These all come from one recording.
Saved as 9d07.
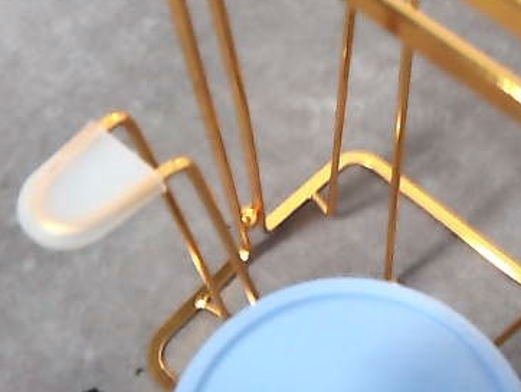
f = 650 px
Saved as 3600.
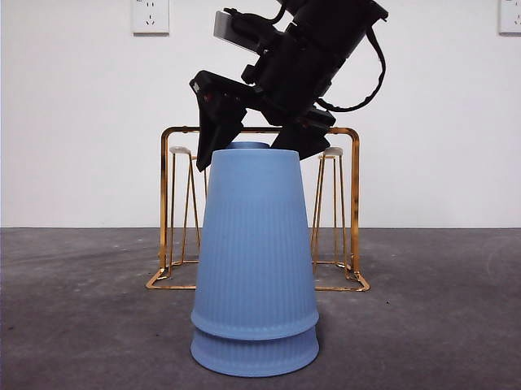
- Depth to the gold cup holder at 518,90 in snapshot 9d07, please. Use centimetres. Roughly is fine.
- 9 cm, roughly.
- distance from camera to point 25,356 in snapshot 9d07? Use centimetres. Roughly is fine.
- Roughly 26 cm.
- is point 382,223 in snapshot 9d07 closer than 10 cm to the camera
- Nope.
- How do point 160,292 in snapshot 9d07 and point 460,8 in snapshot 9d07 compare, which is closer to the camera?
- Point 160,292 in snapshot 9d07 is in front.
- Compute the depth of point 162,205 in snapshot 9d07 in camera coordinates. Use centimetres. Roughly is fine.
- Its depth is about 29 cm.
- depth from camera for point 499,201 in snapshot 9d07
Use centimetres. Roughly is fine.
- Roughly 27 cm.
